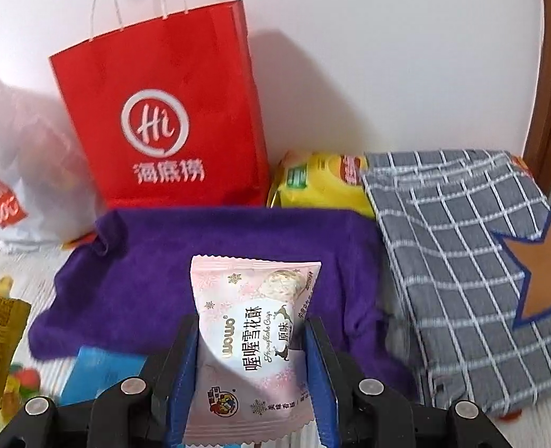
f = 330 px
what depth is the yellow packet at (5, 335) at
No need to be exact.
12 centimetres

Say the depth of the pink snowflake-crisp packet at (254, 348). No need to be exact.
10 centimetres

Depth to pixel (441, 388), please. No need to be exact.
20 centimetres

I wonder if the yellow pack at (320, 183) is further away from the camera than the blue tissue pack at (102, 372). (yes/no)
Yes

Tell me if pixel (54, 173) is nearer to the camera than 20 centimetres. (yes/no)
No

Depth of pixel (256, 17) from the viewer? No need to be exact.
36 centimetres

